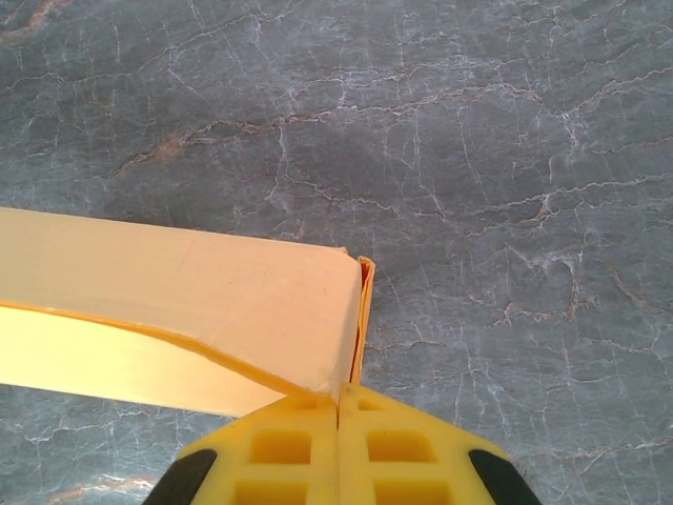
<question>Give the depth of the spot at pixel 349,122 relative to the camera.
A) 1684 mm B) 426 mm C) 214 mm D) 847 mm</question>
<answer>C</answer>
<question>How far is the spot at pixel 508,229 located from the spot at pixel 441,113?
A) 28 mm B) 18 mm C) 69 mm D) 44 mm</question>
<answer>C</answer>
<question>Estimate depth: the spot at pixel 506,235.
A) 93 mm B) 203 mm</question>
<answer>B</answer>
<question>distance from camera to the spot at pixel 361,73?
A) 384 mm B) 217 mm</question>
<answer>B</answer>
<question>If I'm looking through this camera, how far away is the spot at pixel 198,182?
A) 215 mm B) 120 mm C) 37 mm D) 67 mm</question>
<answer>A</answer>
